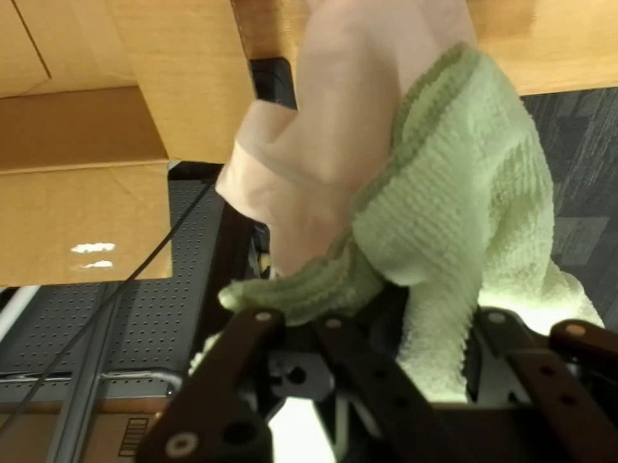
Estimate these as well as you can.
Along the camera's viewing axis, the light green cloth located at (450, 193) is 13.5 cm out.
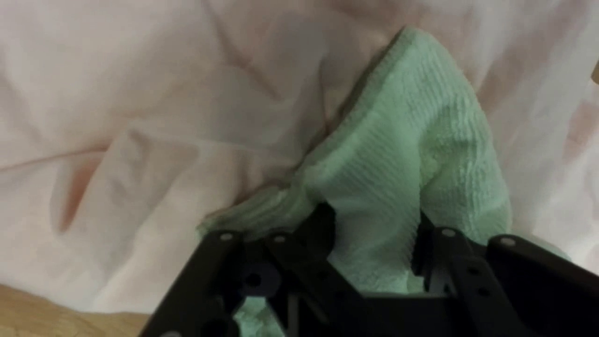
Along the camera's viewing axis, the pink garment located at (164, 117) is 13.7 cm out.
